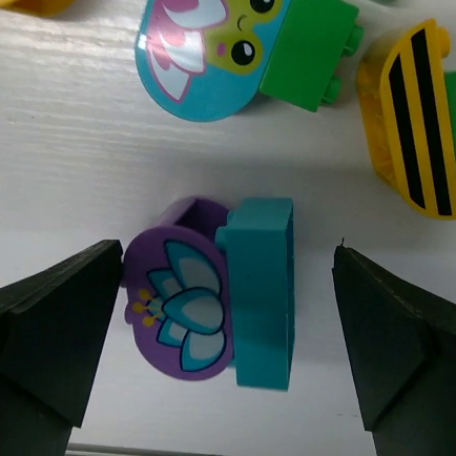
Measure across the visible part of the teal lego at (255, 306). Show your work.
Actual size ≈ 6.9 cm
Endpoints: (254, 199), (256, 387)
Size in pixels = √((256 - 254)² + (387 - 199)²) = 188 px
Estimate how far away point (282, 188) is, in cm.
16.5
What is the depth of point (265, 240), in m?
0.131
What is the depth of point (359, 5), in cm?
14.2
